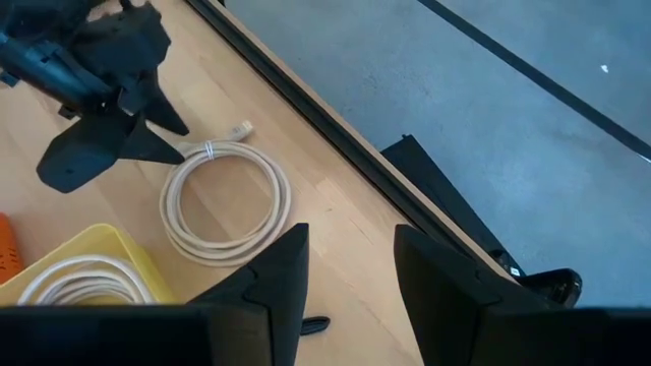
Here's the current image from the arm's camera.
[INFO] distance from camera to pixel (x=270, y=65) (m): 0.44
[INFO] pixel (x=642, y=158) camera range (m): 1.35
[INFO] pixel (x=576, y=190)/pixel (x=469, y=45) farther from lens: pixel (x=469, y=45)
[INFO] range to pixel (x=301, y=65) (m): 1.50
